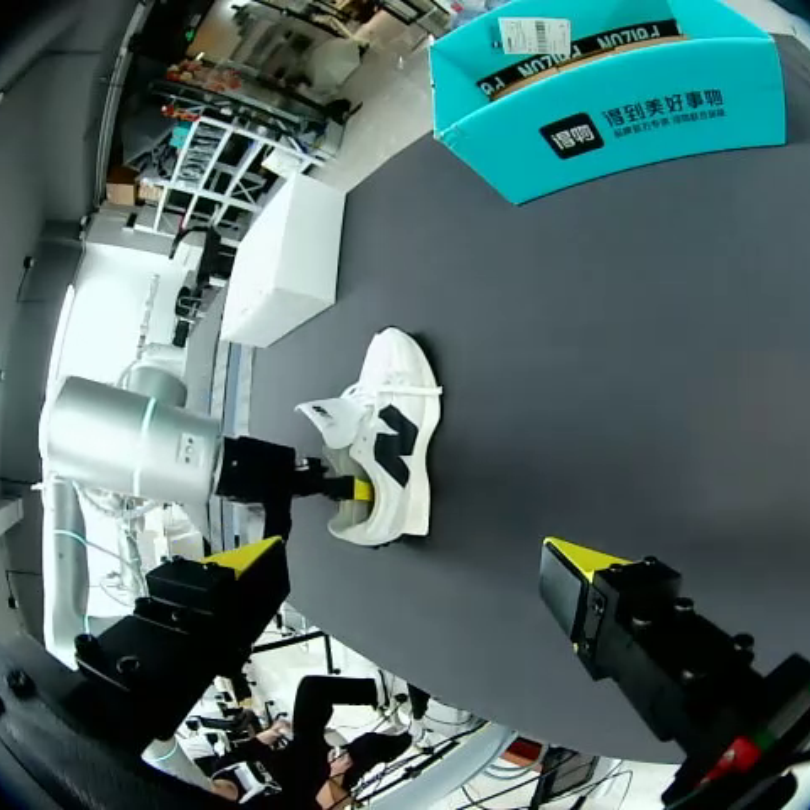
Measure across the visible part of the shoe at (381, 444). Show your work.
Real size ≈ 22.6 cm
Opposite edges: (361, 368), (405, 531)
Size in pixels = √((405 - 361)² + (531 - 368)²) = 169 px
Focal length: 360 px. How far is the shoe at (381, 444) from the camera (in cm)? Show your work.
Distance = focal length × real size / size in pixels = 360 × 22.6 / 169 = 48.1 cm
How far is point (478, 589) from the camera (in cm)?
39.3
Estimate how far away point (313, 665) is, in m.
2.186
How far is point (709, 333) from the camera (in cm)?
23.5
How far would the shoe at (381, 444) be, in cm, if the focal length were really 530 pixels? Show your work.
Distance = focal length × real size / size in pixels = 530 × 22.6 / 169 = 70.9 cm
